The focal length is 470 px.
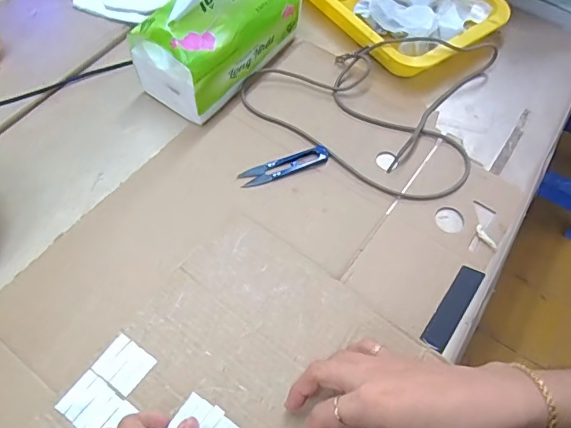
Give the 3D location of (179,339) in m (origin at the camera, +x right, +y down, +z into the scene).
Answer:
(-0.094, 0.110, 0.412)

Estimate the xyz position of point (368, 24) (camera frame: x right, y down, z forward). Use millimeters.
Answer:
(104, -239, 589)

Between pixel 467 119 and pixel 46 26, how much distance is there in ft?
1.769

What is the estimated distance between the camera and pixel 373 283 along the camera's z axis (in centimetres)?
45.0

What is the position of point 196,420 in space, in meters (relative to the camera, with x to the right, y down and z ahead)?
(-0.072, 0.166, 0.375)

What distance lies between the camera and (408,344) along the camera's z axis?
419mm

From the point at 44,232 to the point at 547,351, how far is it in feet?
3.782

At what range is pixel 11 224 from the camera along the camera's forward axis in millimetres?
466

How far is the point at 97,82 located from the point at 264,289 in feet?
1.083

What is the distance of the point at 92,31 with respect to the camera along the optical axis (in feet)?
1.965

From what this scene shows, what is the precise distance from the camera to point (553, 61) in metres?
0.619

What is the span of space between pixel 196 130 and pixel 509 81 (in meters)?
0.396

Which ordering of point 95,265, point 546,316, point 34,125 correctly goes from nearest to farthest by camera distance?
point 95,265, point 34,125, point 546,316

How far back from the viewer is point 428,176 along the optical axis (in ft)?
1.699

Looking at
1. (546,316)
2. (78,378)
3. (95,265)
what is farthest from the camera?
(546,316)

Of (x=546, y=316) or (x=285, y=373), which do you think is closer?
(x=285, y=373)

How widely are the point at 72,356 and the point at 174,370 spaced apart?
0.089 m

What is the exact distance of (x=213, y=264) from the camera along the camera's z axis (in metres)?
0.448

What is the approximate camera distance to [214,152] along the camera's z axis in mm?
517

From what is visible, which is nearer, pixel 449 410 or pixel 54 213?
pixel 449 410

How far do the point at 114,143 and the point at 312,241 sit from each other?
0.247m

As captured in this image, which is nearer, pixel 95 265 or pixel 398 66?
pixel 95 265

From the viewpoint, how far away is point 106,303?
1.403ft
